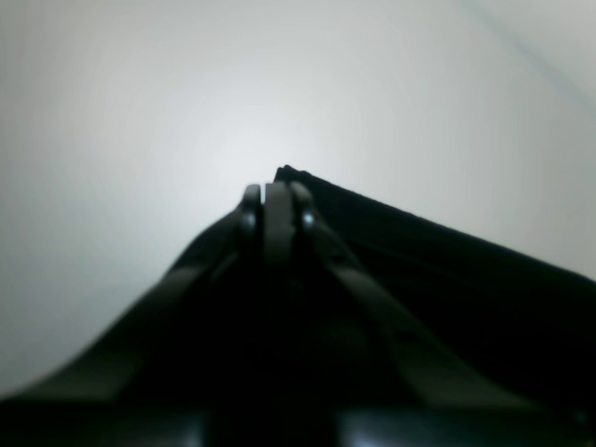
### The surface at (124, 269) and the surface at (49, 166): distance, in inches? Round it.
3in

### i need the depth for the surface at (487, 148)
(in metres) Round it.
0.23m

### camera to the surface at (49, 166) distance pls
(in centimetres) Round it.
17cm

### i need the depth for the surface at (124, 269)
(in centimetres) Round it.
16cm

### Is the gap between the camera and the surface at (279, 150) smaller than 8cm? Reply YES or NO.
NO

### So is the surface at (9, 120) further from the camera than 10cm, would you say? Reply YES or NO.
YES

